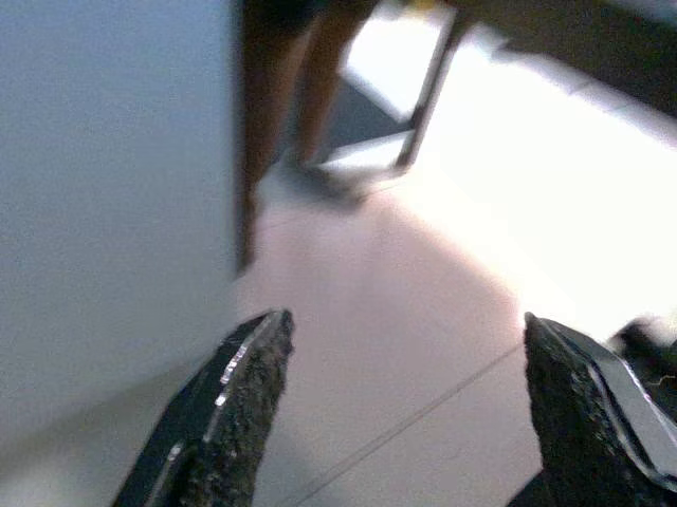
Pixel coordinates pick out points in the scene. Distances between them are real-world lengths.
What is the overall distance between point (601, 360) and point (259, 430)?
0.071 m

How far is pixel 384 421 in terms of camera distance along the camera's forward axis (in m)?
0.804

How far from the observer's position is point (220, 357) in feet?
0.286

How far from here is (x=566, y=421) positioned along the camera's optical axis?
0.085 meters

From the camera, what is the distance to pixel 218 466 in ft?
0.236

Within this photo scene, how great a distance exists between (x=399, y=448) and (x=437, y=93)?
2.946 ft

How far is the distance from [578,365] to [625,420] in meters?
0.014

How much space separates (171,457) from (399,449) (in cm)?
79.9

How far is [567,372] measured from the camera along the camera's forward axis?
3.37 inches

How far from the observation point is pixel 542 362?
0.323 feet

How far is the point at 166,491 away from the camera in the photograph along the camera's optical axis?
6.4cm

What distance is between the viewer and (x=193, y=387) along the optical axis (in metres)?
0.081

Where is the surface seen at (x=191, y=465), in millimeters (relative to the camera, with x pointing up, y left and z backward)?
(-33, 24, -67)

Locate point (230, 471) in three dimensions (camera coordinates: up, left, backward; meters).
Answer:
(-0.040, 0.021, -0.077)

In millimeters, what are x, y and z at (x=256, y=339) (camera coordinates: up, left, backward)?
(-19, 20, -95)

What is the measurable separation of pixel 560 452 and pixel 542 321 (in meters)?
0.031

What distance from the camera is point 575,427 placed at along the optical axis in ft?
0.267
